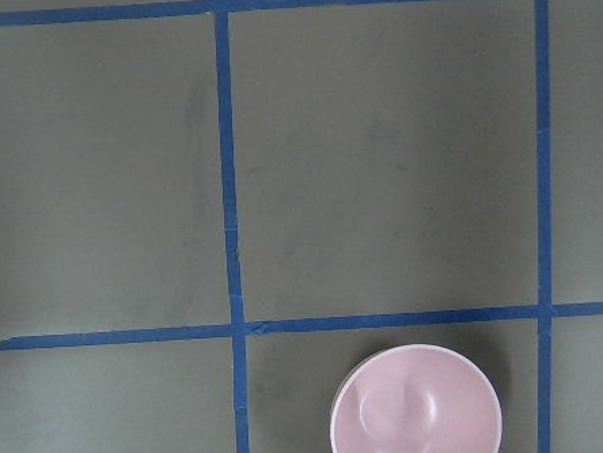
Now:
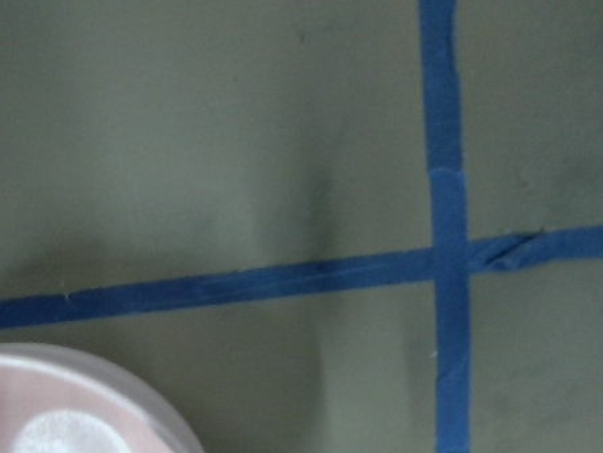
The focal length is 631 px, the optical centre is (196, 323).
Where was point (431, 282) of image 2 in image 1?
[230, 337]
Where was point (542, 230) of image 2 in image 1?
[271, 320]
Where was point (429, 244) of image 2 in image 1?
[230, 322]
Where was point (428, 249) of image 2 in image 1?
[229, 324]
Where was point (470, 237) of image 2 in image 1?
[245, 321]
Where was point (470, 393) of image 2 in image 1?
[246, 384]
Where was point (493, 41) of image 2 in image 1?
[252, 251]
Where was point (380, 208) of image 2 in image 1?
[211, 307]
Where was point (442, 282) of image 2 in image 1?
[234, 337]
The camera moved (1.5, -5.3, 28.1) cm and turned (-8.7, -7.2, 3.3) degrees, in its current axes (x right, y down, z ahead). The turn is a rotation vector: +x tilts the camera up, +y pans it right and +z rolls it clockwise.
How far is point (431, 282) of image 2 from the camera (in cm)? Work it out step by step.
In image 1: (230, 337)
Lens distortion: small
With the camera's turn undone = (230, 337) rotated by (8.7, 7.2, -3.3) degrees = (309, 236)
Parallax in x = 309 - 431 = -122 px
Pixels from centre = 309 - 196 = 113 px
Depth = (focal length · move right - pixels from centre · move ahead) / parallax = (631 · 1.5 - 113 · 28.1) / (-122) = (946.5 - 3175.3) / (-122) = -2228.8 / (-122) = 18.3 cm
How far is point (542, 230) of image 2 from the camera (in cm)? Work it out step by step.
In image 1: (271, 320)
Lens distortion: small
With the camera's turn undone = (271, 320) rotated by (8.7, 7.2, -3.3) degrees = (352, 215)
Parallax in x = 352 - 542 = -190 px
Pixels from centre = 352 - 196 = 156 px
Depth = (focal length · move right - pixels from centre · move ahead) / parallax = (631 · 1.5 - 156 · 28.1) / (-190) = (946.5 - 4383.6) / (-190) = -3437.1 / (-190) = 18.1 cm
